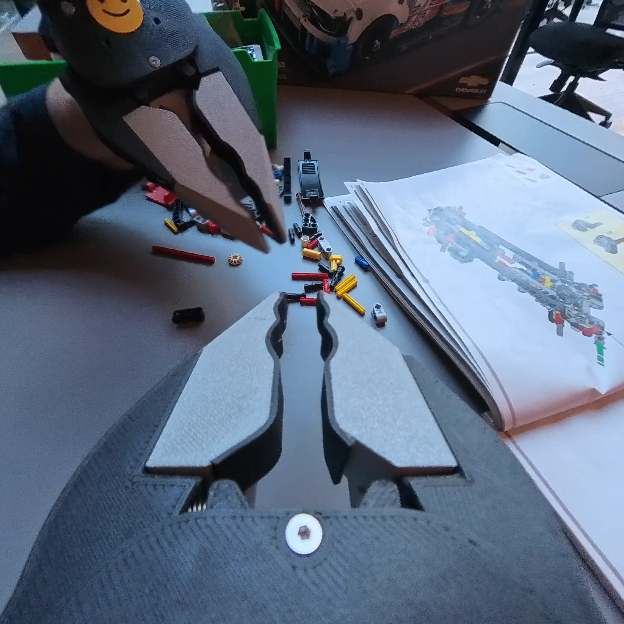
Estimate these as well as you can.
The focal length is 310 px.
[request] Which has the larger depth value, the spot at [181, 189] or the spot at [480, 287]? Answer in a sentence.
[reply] Comparing the spot at [181, 189] with the spot at [480, 287], the object at greater depth is the spot at [480, 287].
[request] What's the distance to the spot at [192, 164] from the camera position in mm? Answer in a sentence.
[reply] In camera coordinates, the spot at [192, 164] has a depth of 174 mm.
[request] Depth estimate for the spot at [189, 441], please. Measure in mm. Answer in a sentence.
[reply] The camera sees the spot at [189, 441] at a depth of 67 mm.
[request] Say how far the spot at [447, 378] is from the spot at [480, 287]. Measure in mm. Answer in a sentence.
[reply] A straight line from the spot at [447, 378] to the spot at [480, 287] would be 77 mm long.
